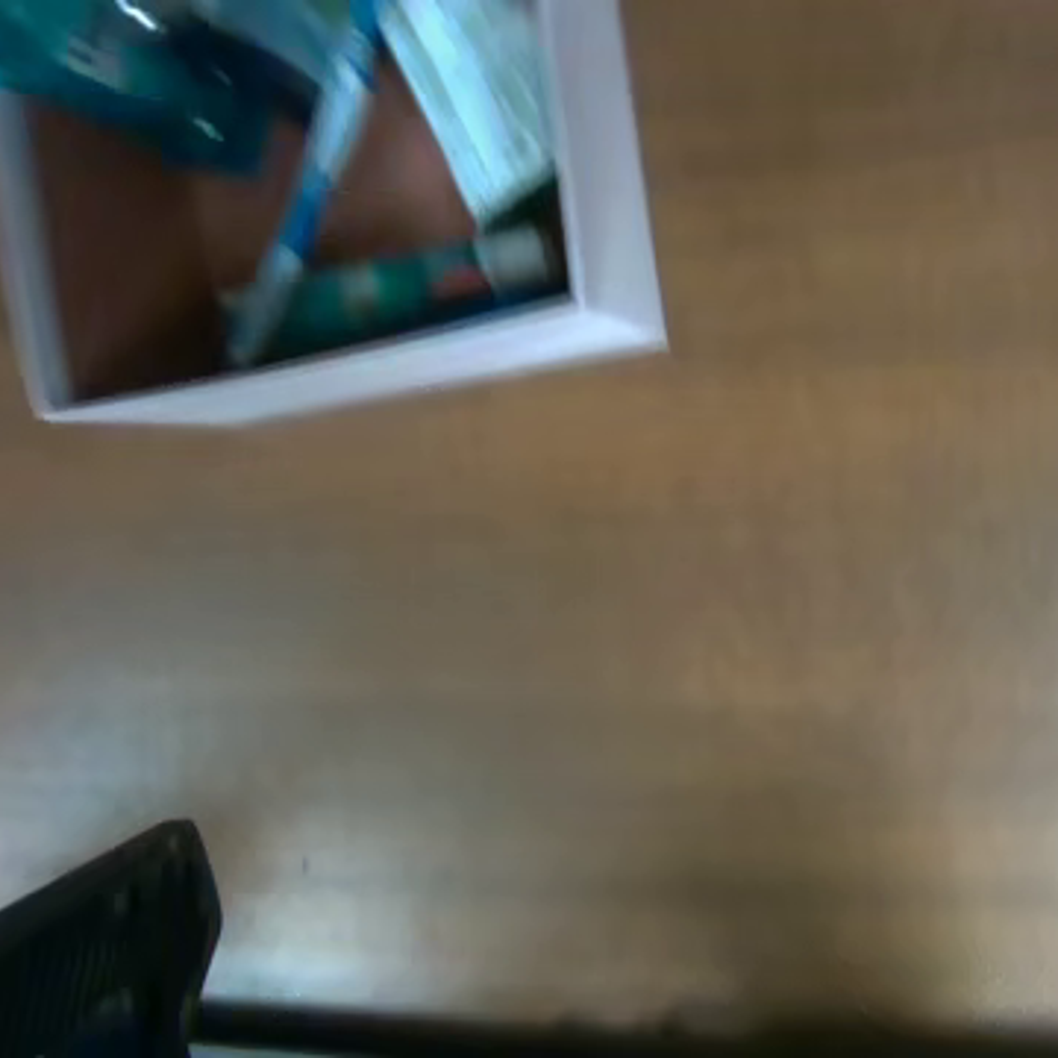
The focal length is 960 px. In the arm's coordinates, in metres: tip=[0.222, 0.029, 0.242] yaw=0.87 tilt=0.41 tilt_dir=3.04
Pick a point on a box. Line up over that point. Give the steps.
Box: pixel (113, 224)
Spot straight below the gripper: (844, 561)
Error right in the picture ≈ -0.263 m
Error up in the picture ≈ 0.121 m
Picture right, in the arm's axes = (cos(yaw), sin(yaw)) = (cos(0.87), sin(0.87)) = (0.645, 0.764)
Picture up, in the arm's axes = (-sin(yaw), cos(yaw)) = (-0.764, 0.645)
Move = error right × picture right + error up × picture up = -0.263 × (0.645, 0.764) + 0.121 × (-0.764, 0.645) = (-0.262, -0.123) m
Goal = tip + move = (0.222, 0.029) + (-0.262, -0.123) = (-0.040, -0.094) m
Length of the move = √((-0.262)² + (-0.123)²) = 0.289 m
Lined up to begin with (within 0.02 m)? 0.289 ≥ 0.02, so no
